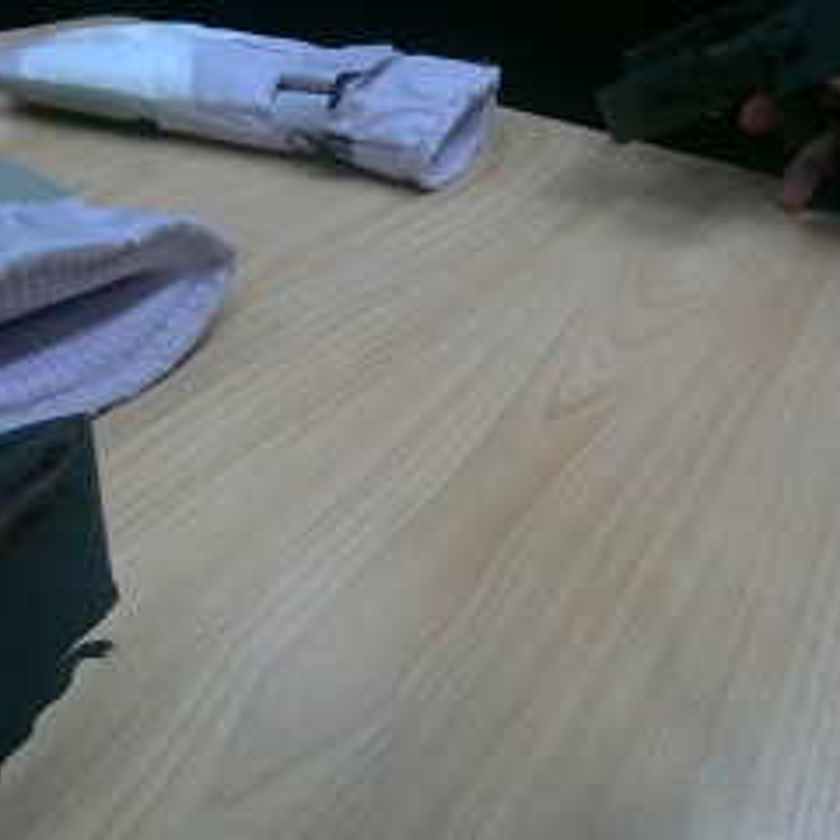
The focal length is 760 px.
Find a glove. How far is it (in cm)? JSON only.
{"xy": [383, 110], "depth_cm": 31.5}
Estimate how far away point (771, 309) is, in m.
0.260
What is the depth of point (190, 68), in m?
0.338
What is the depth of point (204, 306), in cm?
21.7
